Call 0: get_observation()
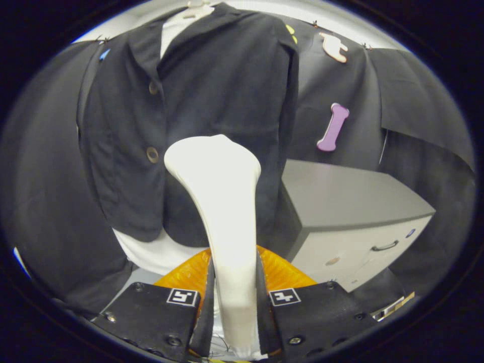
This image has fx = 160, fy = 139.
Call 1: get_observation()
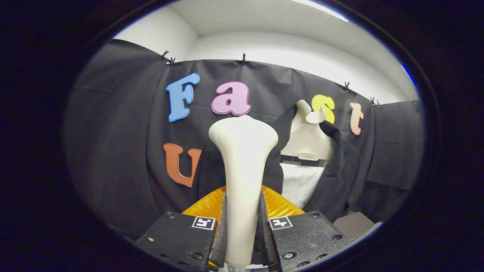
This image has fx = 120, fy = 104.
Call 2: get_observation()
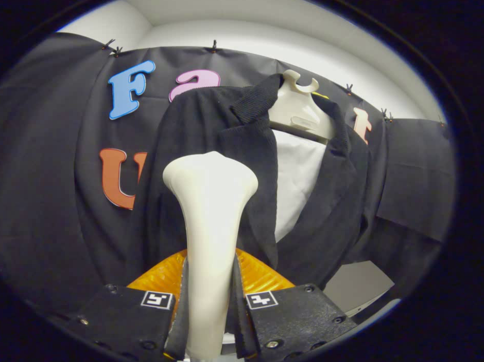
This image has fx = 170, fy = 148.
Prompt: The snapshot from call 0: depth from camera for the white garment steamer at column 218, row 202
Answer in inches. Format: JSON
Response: {"answer_in": 5.0}

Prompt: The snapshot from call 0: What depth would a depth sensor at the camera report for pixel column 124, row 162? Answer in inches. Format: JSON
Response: {"answer_in": 8.6}

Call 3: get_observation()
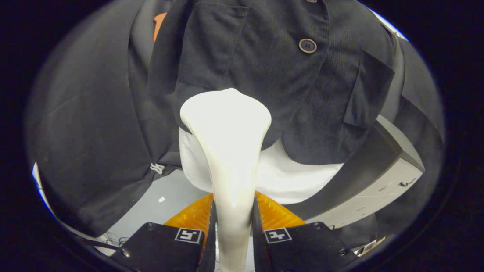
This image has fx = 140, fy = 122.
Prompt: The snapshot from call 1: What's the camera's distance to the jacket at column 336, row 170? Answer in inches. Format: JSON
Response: {"answer_in": 7.3}

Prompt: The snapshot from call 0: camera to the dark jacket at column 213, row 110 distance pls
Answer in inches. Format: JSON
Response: {"answer_in": 8.2}

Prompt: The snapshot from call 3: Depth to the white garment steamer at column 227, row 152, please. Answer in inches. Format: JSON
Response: {"answer_in": 4.9}

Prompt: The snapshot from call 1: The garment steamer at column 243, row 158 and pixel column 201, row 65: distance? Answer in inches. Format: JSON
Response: {"answer_in": 35.2}

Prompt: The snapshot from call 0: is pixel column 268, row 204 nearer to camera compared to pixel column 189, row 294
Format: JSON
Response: {"answer": false}

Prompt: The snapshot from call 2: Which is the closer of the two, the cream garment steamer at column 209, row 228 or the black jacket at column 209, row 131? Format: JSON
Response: {"answer": "cream garment steamer"}

